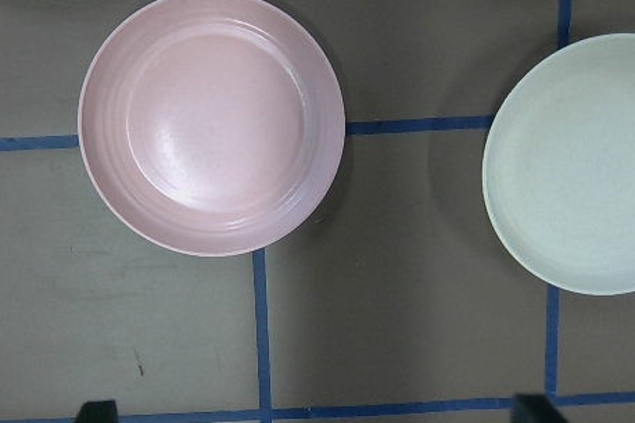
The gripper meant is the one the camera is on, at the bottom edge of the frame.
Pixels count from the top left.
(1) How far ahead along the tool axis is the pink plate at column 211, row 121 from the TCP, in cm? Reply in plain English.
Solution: Around 35.6 cm forward.
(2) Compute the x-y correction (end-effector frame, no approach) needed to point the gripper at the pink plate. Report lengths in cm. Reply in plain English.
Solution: 5.1 cm left and 6.8 cm up should do it.
